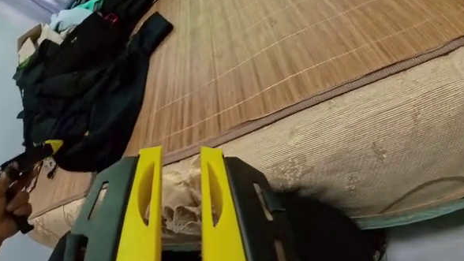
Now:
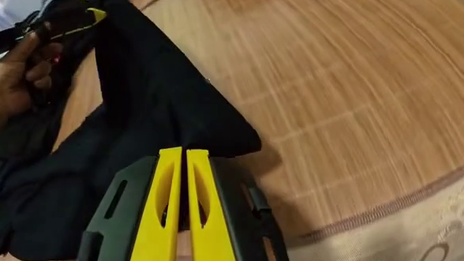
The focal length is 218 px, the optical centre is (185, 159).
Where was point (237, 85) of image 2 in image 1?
out of view
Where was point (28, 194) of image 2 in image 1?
[86, 132]
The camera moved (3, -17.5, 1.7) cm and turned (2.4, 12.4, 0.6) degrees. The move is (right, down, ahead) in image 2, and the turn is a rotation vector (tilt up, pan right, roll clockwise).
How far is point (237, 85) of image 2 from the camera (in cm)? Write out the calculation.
In image 1: out of view, so can't triangulate
Depth: about 35.1 cm
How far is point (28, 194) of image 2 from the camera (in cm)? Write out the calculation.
In image 1: (86, 132)
Lens distortion: too large to triangulate
Depth: about 60.6 cm
